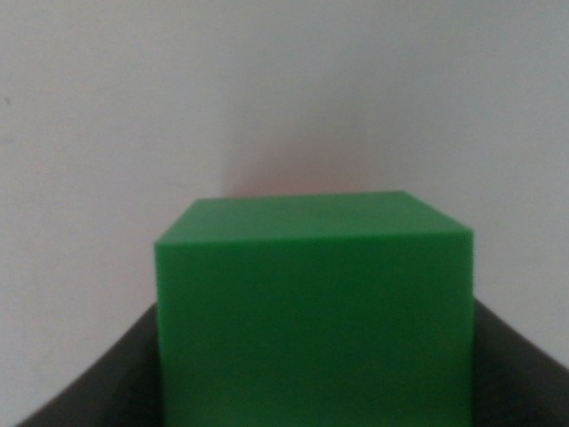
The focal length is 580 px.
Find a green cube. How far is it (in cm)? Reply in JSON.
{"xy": [315, 284], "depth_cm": 10.0}
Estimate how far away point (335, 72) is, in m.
0.19
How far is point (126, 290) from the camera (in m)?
0.19
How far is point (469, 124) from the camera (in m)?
0.19
